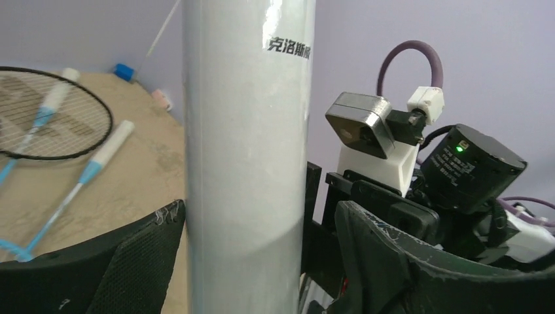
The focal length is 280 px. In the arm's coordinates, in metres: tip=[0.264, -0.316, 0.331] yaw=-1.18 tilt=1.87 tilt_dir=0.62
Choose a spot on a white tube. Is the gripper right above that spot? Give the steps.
White tube: pixel (247, 80)
Where the gripper would land: below the picture
Gap right in the picture ≈ -0.044 m
Gap up in the picture ≈ -0.011 m (measured in the arm's xy plane; from this camera angle, the point appears above the landing spot)
Picture right, in the arm's axes = (cos(yaw), sin(yaw)) = (cos(-1.18), sin(-1.18)) = (0.381, -0.925)
Picture up, in the arm's axes = (-sin(yaw), cos(yaw)) = (0.925, 0.381)
Move = gap right × picture right + gap up × picture up = -0.044 × (0.381, -0.925) + (-0.011) × (0.925, 0.381) = (-0.027, 0.037) m
Target = tip + move = (0.264, -0.316) + (-0.027, 0.037) = (0.237, -0.279) m
Distance to move = √((-0.027)² + 0.037²) = 0.046 m
Lined up (within 0.02 m)? 0.046 ≥ 0.02, so no
